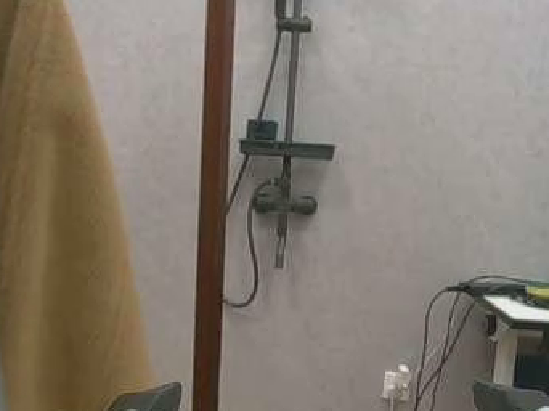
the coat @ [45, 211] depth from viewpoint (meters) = 0.45
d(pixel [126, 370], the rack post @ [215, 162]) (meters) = 0.65
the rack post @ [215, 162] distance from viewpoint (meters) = 1.11
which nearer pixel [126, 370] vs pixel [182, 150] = pixel [126, 370]
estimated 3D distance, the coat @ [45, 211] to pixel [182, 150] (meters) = 1.54
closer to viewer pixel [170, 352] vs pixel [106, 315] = pixel [106, 315]
